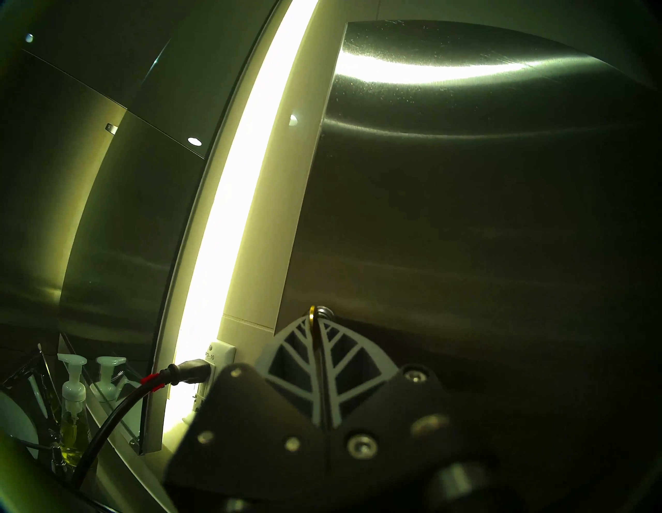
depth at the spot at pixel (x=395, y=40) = 187 millimeters.
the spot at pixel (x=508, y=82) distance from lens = 144 millimeters.
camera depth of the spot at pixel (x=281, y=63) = 388 millimeters.
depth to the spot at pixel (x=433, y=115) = 156 millimeters.
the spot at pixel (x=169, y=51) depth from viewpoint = 656 millimeters.
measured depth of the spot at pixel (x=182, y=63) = 553 millimeters.
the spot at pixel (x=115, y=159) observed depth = 573 millimeters.
